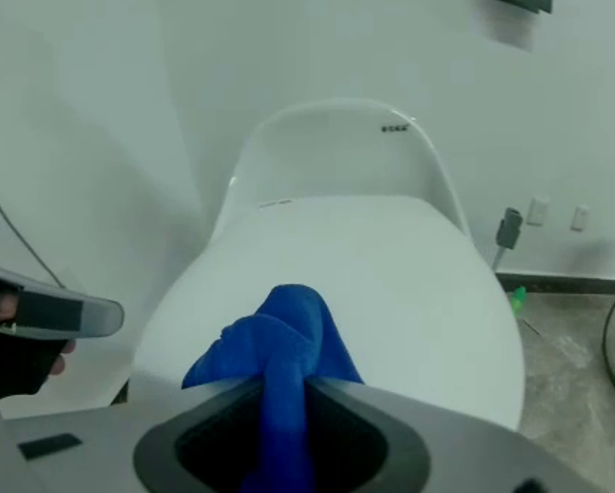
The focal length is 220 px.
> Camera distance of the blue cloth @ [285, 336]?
104 mm.
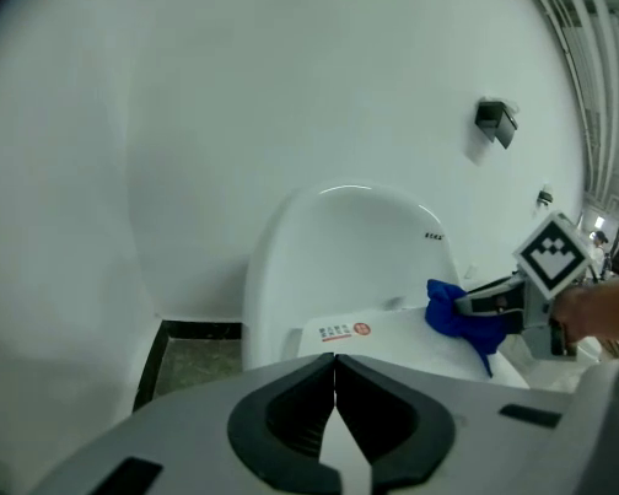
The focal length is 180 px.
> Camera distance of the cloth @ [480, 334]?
180 mm.
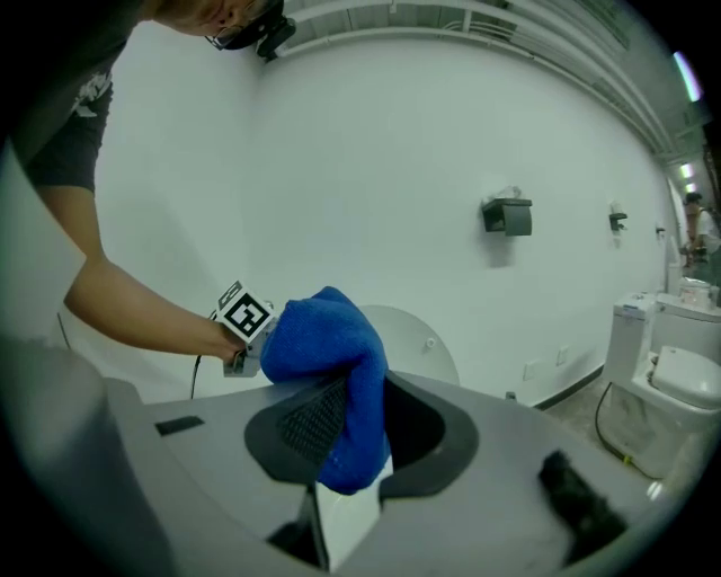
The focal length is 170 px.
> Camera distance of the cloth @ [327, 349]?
94 mm.
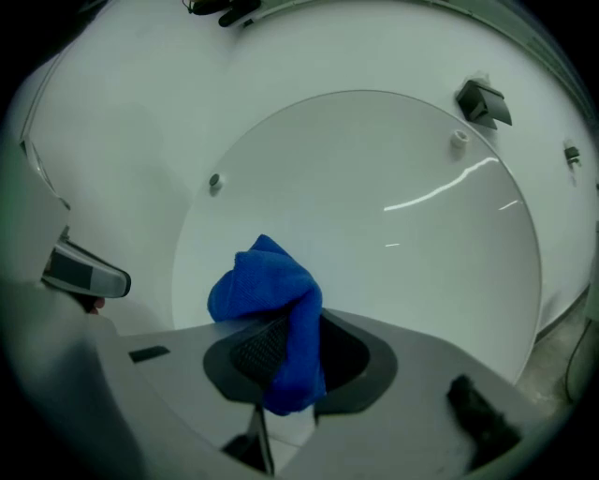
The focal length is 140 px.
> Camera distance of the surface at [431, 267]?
99 mm.
